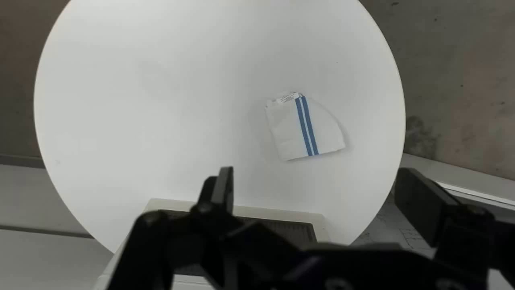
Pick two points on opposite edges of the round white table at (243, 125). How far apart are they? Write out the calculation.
Real size ≈ 89.4 cm
Edges: (35, 125), (404, 125)
Size in the image = 404 − 35 = 369 px
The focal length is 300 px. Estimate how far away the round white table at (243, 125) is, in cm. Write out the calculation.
Depth = focal length × real size ÷ size in the image = 300 × 89.4 ÷ 369 = 72.7 cm
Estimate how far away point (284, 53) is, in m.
0.644
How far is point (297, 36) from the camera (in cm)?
63.1
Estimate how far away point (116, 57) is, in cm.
66.0
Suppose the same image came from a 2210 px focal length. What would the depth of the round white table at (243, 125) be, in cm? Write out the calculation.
Depth = focal length × real size ÷ size in the image = 2210 × 89.4 ÷ 369 = 535.4 cm
